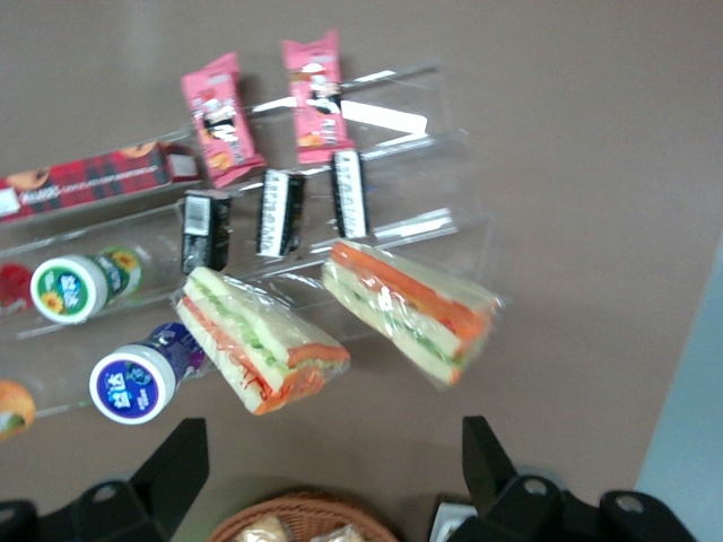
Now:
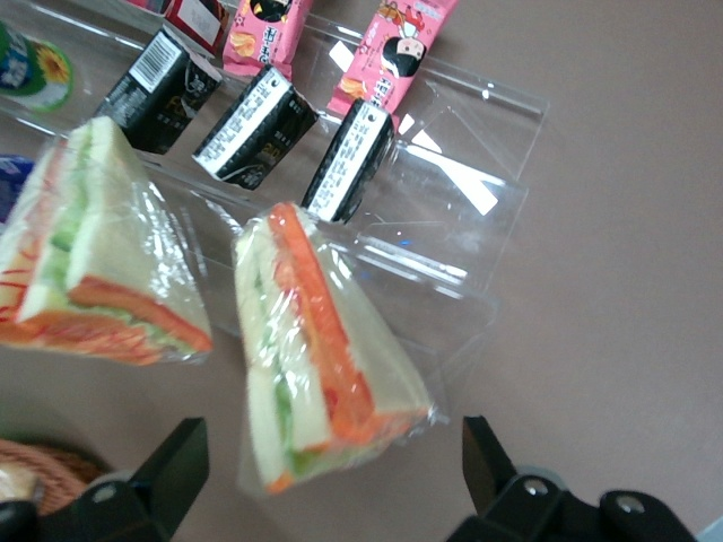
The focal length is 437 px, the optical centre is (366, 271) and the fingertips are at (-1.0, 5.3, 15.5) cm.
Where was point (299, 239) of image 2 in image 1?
[362, 257]
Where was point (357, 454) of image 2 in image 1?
[477, 344]
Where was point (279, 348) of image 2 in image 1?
[402, 319]
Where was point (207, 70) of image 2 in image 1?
[220, 196]
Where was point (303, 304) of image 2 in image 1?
[395, 289]
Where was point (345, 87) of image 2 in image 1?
[304, 143]
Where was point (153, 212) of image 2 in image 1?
[269, 301]
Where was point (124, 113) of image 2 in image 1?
[200, 257]
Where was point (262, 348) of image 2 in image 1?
[392, 326]
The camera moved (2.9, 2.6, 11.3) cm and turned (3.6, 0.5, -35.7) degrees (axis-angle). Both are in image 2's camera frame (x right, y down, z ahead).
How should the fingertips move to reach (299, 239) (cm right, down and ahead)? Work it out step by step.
Same point in image 1: (362, 257)
Lens distortion: small
Corrected for the turn = (362, 257) rotated by (-3.6, -0.5, 35.7) degrees = (359, 282)
Shift in x = 359 - 299 = 60 px
Pixels from centre = 359 - 366 = -7 px
Depth = (focal length × move right - pixels from centre × move ahead) / shift = (437 × 2.9 - (-7) × 11.3) / 60 = (1267.3 - (-79.1)) / 60 = 1346.4 / 60 = 22.4 cm
Right of the camera = (x - centre x) × depth / focal length = (299 - 366) × 22.4 / 437 = -3.4 cm
Down from the camera = (y - centre y) × depth / focal length = (239 - 271) × 22.4 / 437 = -1.6 cm
From the fingertips = (right, down, depth) - fingertips = (-3.4, -1.6, 22.4) - (-1.0, 5.3, 15.5) = (-2.4, -6.9, 6.9) cm
Would the fingertips close on that exact spot? no
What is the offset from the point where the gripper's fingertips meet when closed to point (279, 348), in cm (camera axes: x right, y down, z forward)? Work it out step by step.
Same point in image 1: (402, 319)
Lens distortion: small
Corrected for the turn = (402, 319) rotated by (-3.6, -0.5, 35.7) degrees = (355, 356)
Shift in x = 355 - 279 = 76 px
Pixels from centre = 355 - 366 = -11 px
Depth = (focal length × move right - pixels from centre × move ahead) / shift = (437 × 2.9 - (-11) × 11.3) / 76 = (1267.3 - (-124.3)) / 76 = 1391.6 / 76 = 18.3 cm
Right of the camera = (x - centre x) × depth / focal length = (279 - 366) × 18.3 / 437 = -3.6 cm
Down from the camera = (y - centre y) × depth / focal length = (348 - 271) × 18.3 / 437 = 3.2 cm
From the fingertips = (right, down, depth) - fingertips = (-3.6, 3.2, 18.3) - (-1.0, 5.3, 15.5) = (-2.6, -2.1, 2.8) cm
Would the fingertips close on that exact spot? no
